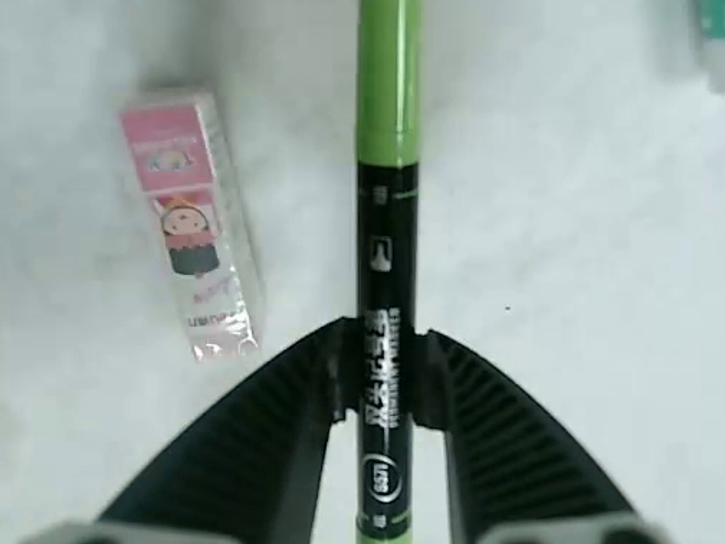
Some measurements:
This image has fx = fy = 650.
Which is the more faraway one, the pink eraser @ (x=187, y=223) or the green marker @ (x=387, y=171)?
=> the pink eraser
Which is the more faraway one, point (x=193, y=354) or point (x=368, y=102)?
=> point (x=193, y=354)
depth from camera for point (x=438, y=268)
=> 0.162 metres
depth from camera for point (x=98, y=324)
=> 0.168 metres
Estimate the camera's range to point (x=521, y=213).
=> 0.155 metres
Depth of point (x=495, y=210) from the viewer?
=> 0.155 metres
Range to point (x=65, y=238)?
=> 0.158 metres
